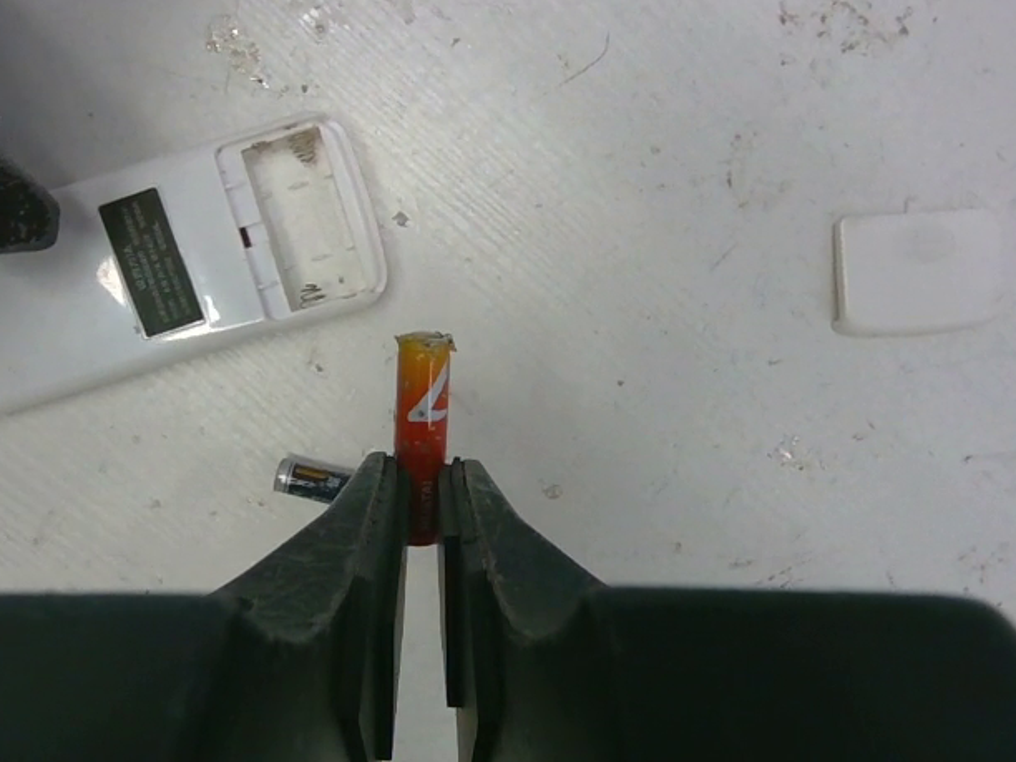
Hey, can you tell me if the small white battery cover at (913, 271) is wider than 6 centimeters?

Nope

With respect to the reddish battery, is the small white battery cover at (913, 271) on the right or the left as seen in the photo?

Right

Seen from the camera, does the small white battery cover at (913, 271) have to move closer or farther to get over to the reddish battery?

Closer

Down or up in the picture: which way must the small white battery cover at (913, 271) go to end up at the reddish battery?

Down

